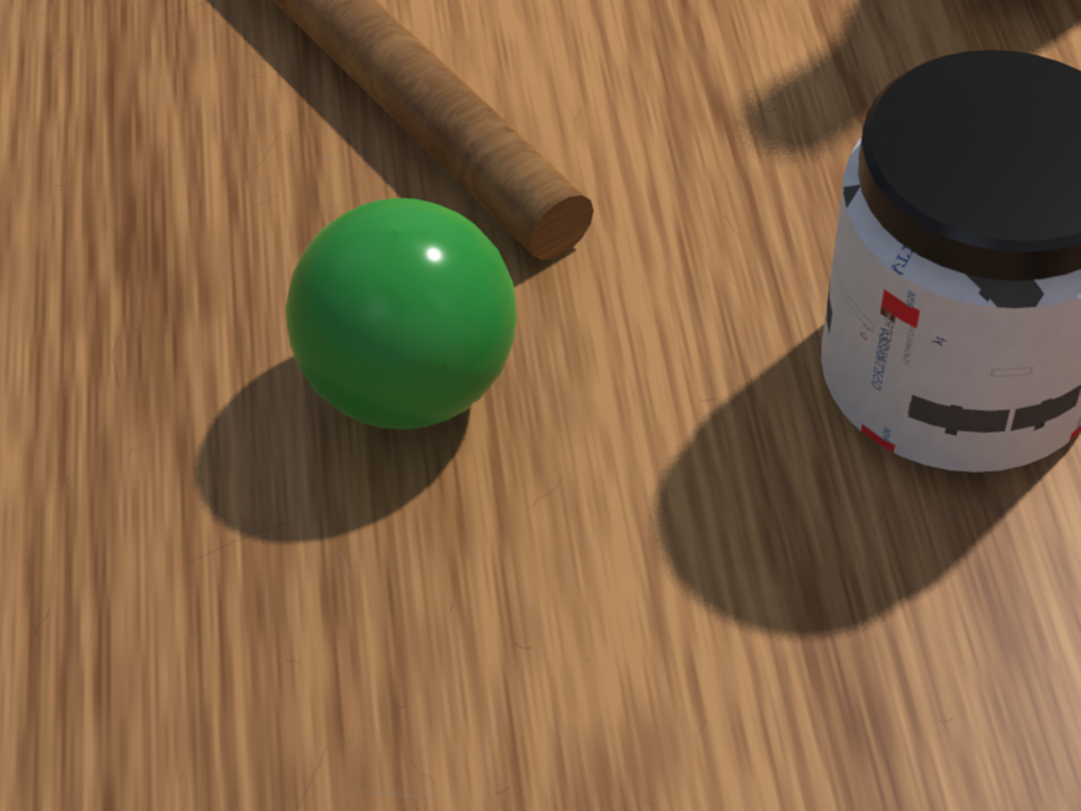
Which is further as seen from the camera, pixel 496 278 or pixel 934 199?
pixel 496 278

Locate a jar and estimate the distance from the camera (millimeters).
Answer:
(962, 264), 540 millimeters

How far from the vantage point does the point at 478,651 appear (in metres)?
0.57

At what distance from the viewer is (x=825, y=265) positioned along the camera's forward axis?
65.8 cm

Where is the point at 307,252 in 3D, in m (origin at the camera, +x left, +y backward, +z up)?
(0.066, -0.592, 0.043)

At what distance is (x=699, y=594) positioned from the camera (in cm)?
58.2

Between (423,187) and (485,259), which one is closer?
(485,259)

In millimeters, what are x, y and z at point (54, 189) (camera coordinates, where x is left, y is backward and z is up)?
(160, -686, 71)

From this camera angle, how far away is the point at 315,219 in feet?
2.21

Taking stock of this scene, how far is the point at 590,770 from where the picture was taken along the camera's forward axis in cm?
54.8

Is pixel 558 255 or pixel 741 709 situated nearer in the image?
pixel 741 709

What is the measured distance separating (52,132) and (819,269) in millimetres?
261

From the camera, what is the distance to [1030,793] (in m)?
0.54

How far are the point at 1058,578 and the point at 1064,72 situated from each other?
140mm

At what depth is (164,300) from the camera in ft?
2.15

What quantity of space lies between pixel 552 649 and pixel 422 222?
0.12 meters

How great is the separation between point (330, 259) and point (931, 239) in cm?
16.5

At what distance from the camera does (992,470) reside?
599 mm
